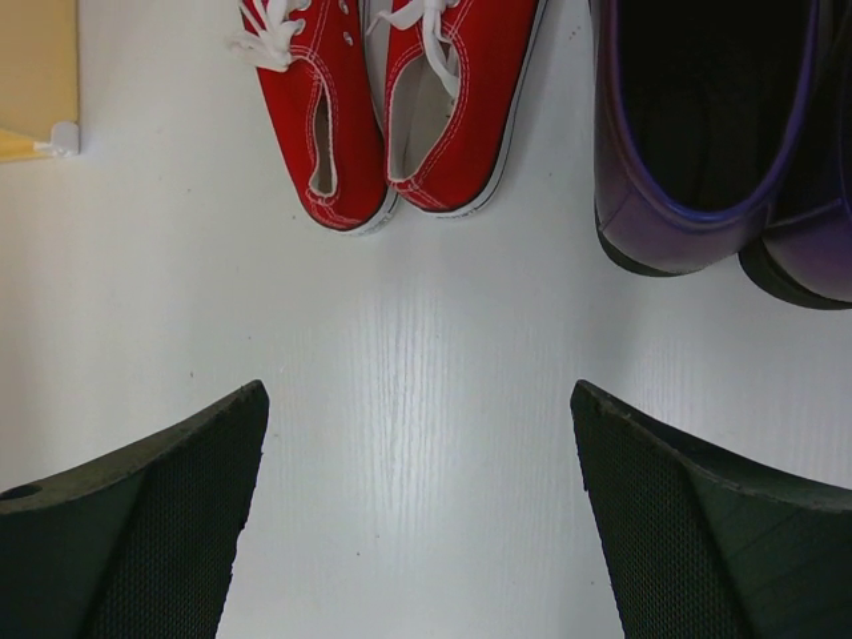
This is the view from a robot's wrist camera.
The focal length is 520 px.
forward distance from the gripper tips along the gripper's pointing direction to the purple shoe @ 706,80: 16.4cm
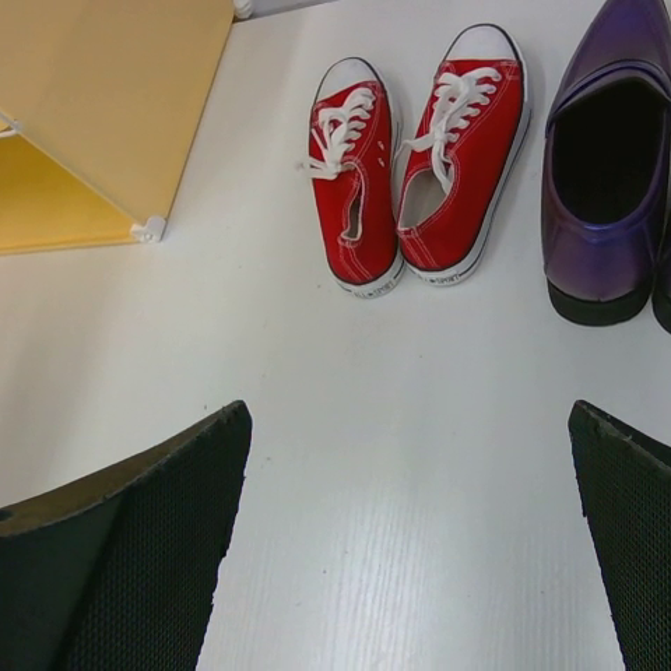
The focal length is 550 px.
forward distance from the gripper tips along the gripper's pointing direction to the red sneaker @ 352,125: 35.4cm
